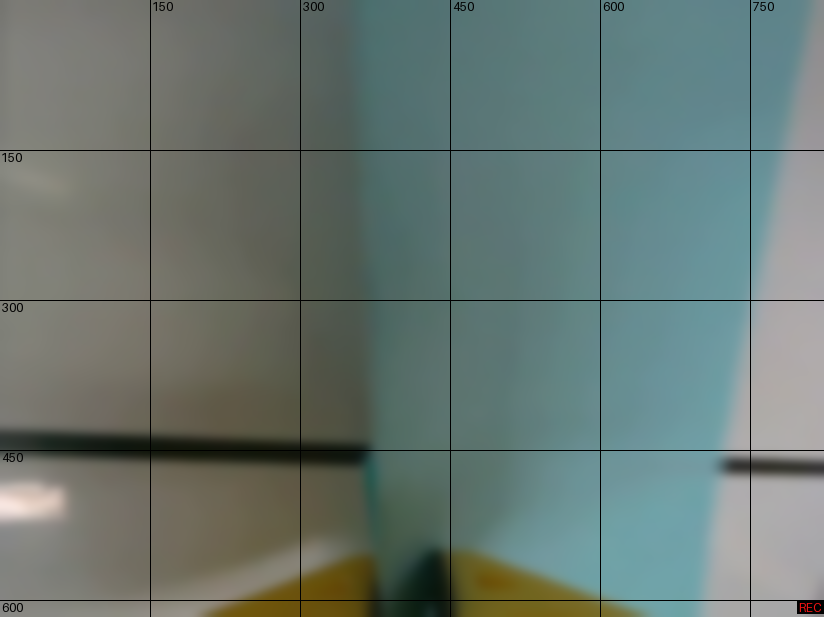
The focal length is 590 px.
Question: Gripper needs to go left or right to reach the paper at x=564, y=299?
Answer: right

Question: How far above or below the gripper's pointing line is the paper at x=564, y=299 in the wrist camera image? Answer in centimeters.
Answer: 3.6 up

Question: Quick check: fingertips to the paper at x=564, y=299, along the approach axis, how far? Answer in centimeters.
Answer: 3.2

